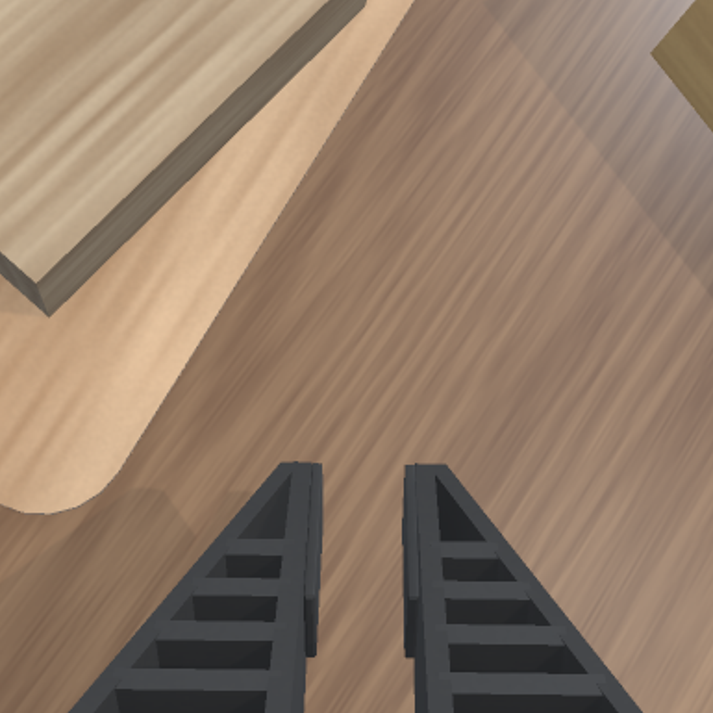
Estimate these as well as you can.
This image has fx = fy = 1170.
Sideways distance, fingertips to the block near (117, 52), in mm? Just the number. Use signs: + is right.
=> -31
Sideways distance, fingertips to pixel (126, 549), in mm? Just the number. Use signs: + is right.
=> -30
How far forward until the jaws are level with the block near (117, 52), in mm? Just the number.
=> 49
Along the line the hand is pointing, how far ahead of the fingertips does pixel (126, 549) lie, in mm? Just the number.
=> 14
